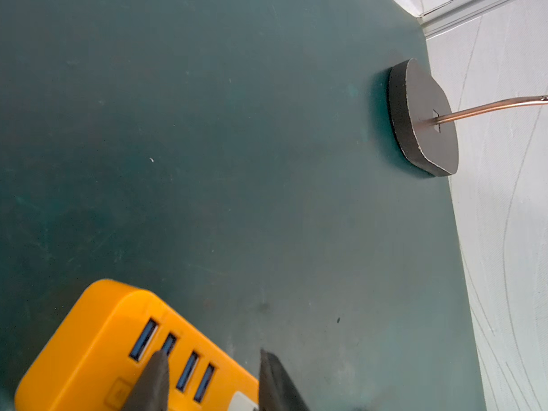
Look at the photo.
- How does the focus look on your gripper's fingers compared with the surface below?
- The fingers are blurrier.
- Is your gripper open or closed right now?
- My gripper is open, with a gap between its two dark fingers.
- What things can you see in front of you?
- I see an orange object with a row of slots, a dark grey block with a copper-coloured rod, a dark green surface and a pale floor.
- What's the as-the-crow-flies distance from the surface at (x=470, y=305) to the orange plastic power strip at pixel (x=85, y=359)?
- Just about 668 millimeters.
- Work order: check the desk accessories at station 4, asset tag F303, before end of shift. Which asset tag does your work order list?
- Asset tag F303
